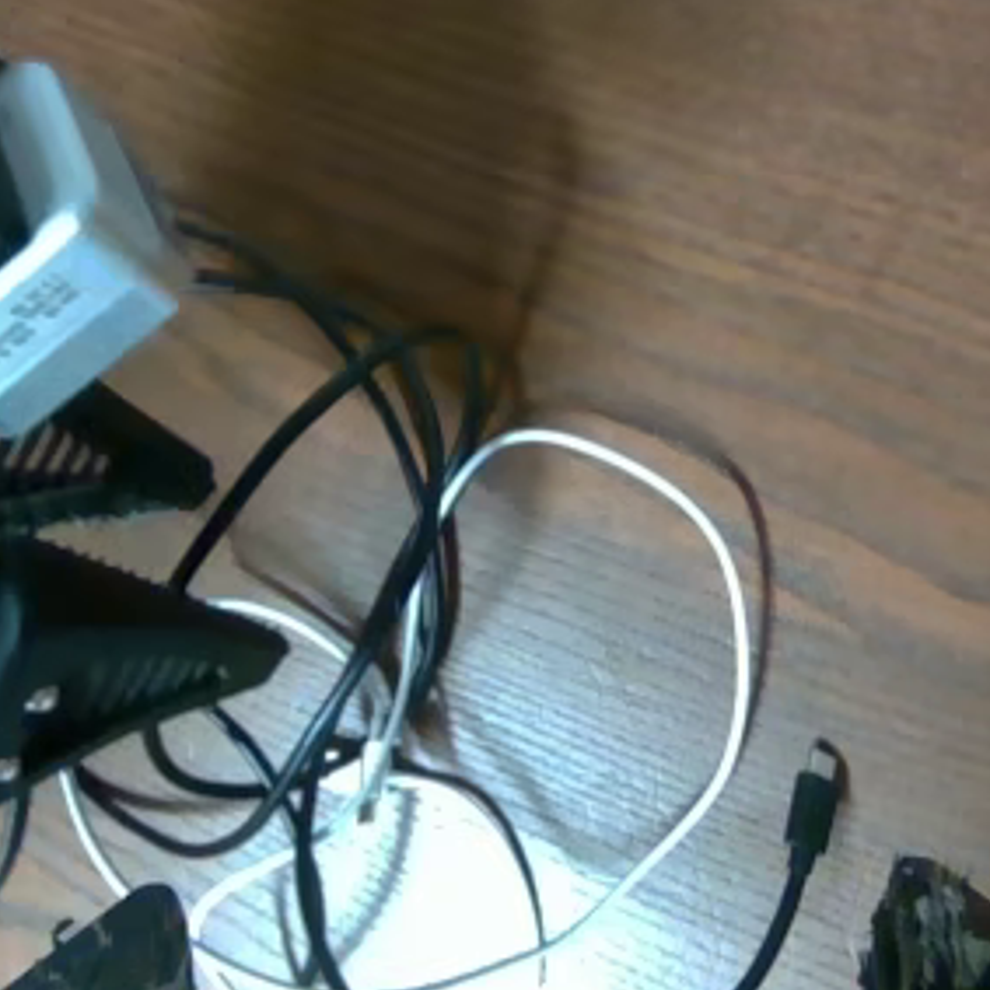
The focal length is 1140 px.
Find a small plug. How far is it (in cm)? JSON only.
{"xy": [813, 806], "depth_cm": 30.7}
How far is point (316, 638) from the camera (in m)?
0.349
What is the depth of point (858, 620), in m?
0.302
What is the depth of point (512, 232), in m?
0.319
